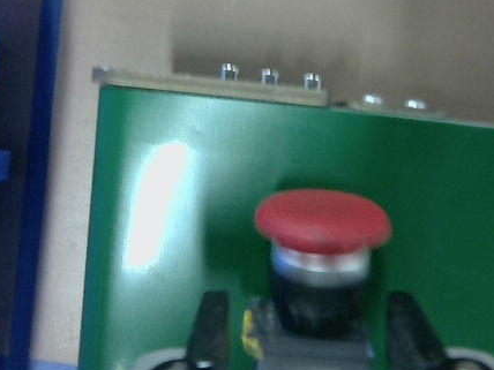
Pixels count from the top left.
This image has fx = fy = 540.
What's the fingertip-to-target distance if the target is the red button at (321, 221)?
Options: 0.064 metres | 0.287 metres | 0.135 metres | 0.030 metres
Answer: 0.030 metres
